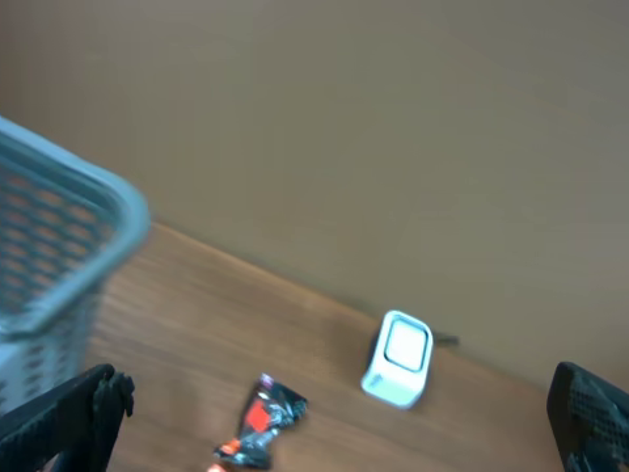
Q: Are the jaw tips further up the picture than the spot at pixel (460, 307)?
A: No.
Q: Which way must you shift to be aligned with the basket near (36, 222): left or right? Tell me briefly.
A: left
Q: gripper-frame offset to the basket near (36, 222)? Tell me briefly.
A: Shift 30.3 cm left, 10.1 cm down and 31.5 cm forward.
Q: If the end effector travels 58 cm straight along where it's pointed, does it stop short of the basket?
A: no
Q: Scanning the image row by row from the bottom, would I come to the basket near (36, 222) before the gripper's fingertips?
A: No.
